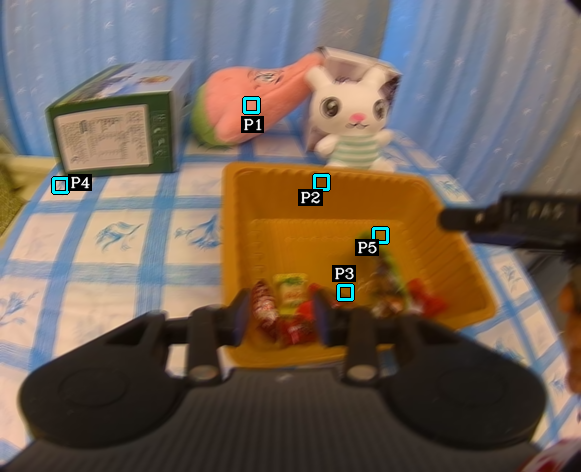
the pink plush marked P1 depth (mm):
381
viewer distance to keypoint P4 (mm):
318
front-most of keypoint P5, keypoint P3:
keypoint P3
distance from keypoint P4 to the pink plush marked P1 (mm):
332
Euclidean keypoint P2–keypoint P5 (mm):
111
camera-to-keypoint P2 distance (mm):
311
